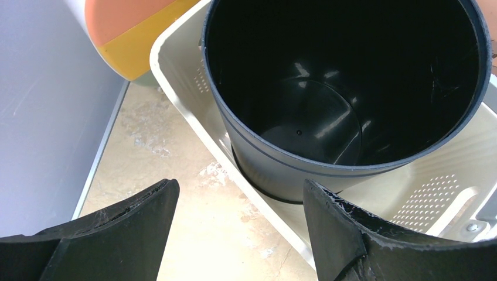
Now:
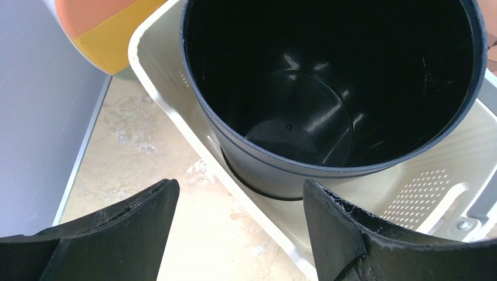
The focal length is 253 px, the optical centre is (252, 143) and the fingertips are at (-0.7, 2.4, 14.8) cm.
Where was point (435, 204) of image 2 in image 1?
[444, 208]
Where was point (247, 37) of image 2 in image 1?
[260, 45]
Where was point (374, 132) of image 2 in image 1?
[382, 137]
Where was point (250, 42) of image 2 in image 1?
[263, 50]
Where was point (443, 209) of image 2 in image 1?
[453, 213]
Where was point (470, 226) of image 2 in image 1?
[479, 228]
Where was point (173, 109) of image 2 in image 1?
[190, 112]
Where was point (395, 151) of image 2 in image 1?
[403, 153]
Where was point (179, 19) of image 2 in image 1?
[200, 29]
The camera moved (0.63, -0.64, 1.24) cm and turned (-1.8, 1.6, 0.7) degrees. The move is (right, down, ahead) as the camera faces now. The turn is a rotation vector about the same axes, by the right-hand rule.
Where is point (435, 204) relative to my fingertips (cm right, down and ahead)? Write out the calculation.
In image 1: (444, 208)
Lens distortion: small
With the camera's turn undone = (444, 208) rotated by (1.8, -1.6, -0.7) degrees = (432, 196)
Shift in y = 196 − 204 = -8 px, too small to triangulate
Depth ≈ 28.3 cm
Right of the camera ≈ 20.8 cm
Down from the camera ≈ 7.0 cm
From the fingertips = (right, down, depth) − fingertips = (20.8, 7.0, 28.3) − (-0.7, 2.4, 14.8) = (21.5, 4.6, 13.5) cm
Between the fingers? no
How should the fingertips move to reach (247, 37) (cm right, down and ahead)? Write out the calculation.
In image 1: (260, 45)
Lens distortion: small
With the camera's turn undone = (260, 45) rotated by (1.8, -1.6, -0.7) degrees = (252, 36)
Shift in x = 252 − 247 = 5 px, too small to triangulate
Depth ≈ 32.9 cm
Right of the camera = (x − centre x) × depth ÷ focal length = (247 − 252) × 32.9 ÷ 253 = -0.7 cm
Down from the camera = (y − centre y) × depth ÷ focal length = (37 − 143) × 32.9 ÷ 253 = -13.8 cm
From the fingertips = (right, down, depth) − fingertips = (-0.7, -13.8, 32.9) − (-0.7, 2.4, 14.8) = (0.0, -16.2, 18.1) cm
Between the fingers? no
